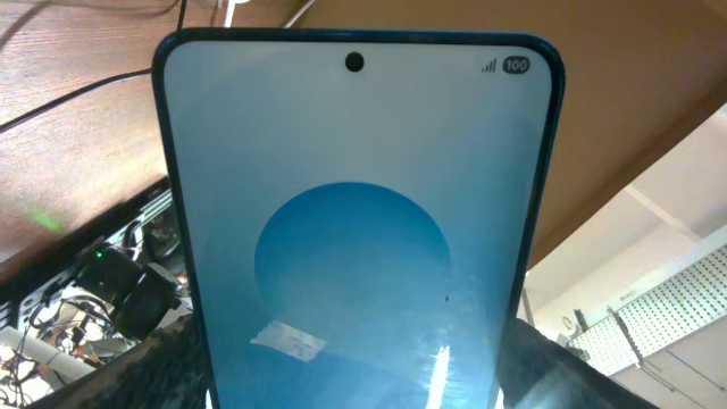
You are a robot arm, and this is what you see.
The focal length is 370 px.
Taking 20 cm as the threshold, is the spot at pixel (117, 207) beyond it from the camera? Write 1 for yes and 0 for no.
1
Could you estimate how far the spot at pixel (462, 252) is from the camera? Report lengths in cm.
Somewhere near 8.2 cm.
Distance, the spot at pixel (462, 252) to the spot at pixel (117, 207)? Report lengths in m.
Looks like 0.596 m.
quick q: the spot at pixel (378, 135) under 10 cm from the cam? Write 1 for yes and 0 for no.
1
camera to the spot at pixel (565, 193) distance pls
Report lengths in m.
I'd say 0.840 m.
